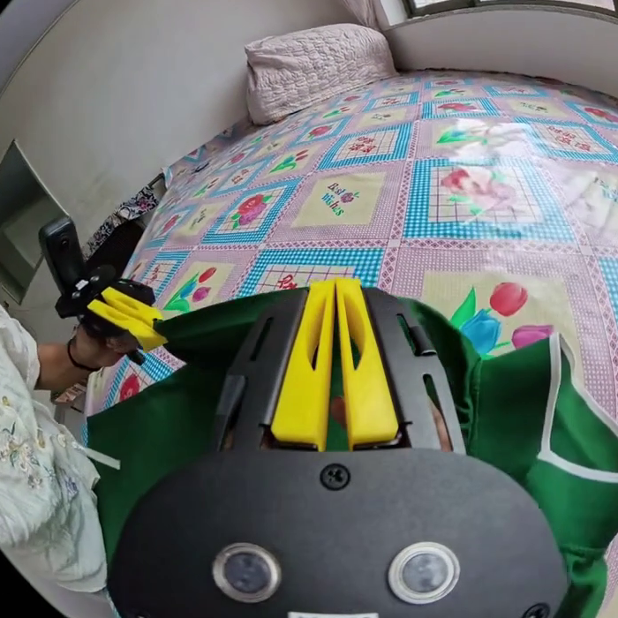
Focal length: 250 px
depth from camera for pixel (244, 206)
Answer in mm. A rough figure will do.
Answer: 710 millimeters
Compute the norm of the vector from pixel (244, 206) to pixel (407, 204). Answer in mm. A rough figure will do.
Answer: 507 millimeters
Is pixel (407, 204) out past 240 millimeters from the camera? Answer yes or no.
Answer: Yes
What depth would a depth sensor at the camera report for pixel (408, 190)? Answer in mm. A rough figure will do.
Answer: 417 millimeters
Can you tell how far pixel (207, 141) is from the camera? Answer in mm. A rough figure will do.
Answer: 1985 millimeters
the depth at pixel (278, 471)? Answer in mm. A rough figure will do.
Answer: 50 millimeters
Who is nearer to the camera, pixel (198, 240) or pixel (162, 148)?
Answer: Pixel (198, 240)
